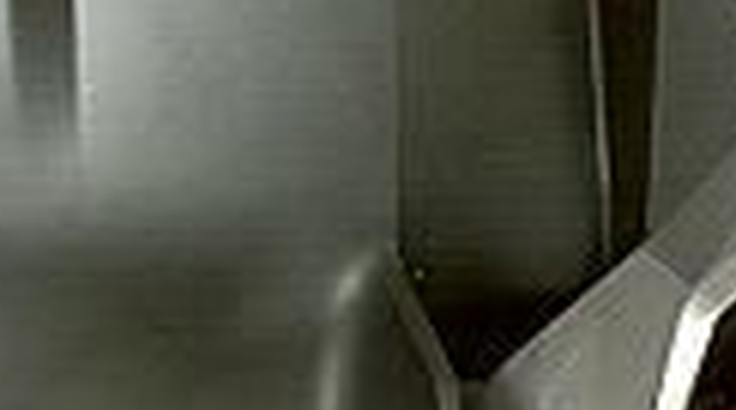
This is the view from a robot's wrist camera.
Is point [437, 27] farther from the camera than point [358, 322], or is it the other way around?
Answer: Point [437, 27]
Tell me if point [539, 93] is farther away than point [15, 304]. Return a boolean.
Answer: True
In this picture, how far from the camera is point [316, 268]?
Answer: ~8.9 inches
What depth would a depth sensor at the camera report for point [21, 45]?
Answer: ~6.7 inches
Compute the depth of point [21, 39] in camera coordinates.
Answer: ~6.7 inches
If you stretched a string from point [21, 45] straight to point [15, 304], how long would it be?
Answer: ~3.1 inches
